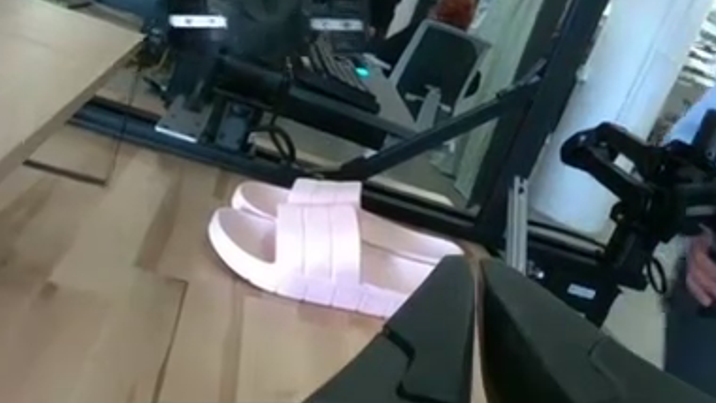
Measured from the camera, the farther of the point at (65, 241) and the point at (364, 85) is the point at (364, 85).
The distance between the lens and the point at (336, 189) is sixty-five centimetres.
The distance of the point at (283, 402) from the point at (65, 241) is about twenty-one centimetres.
